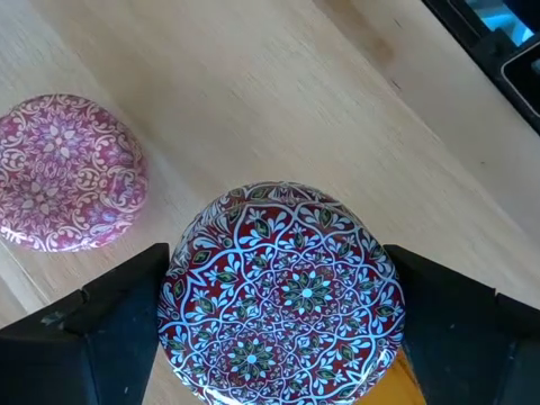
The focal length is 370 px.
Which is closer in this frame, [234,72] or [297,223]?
[297,223]

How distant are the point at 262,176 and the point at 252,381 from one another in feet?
0.351

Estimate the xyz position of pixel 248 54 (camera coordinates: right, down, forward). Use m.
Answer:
(-0.012, -0.075, 0.186)

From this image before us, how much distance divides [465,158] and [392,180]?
82 mm

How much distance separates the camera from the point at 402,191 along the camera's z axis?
18.4cm

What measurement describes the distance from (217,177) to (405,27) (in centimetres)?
16.3

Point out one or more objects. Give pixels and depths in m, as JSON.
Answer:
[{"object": "purple holder", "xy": [61, 173], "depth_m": 0.134}]

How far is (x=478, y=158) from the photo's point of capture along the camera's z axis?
23.7 centimetres

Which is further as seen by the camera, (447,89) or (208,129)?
(447,89)

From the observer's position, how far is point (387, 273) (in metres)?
0.089

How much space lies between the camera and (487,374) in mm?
69

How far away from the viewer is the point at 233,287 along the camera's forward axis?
86 millimetres

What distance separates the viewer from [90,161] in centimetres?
13.5

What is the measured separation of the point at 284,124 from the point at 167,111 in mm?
59

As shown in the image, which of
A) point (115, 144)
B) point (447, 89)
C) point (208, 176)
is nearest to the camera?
point (115, 144)

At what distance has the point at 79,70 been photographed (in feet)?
0.587

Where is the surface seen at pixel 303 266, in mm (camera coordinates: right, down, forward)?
(8, 15, 86)

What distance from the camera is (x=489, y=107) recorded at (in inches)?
9.46
